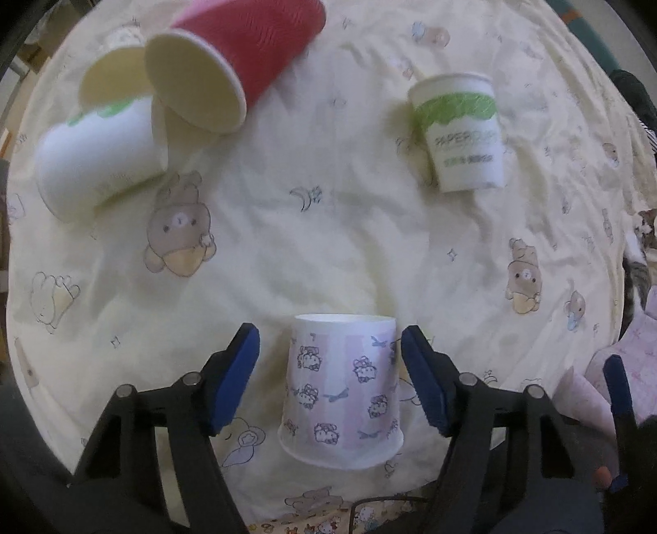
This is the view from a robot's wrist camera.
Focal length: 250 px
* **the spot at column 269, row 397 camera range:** 5.6 inches
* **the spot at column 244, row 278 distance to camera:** 5.8 inches
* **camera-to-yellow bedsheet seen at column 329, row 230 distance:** 6.4 inches
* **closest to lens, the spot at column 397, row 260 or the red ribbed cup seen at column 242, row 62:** the red ribbed cup seen at column 242, row 62
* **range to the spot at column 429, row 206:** 6.9 inches
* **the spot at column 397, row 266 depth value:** 6.6 inches
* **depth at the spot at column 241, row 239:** 5.9 inches
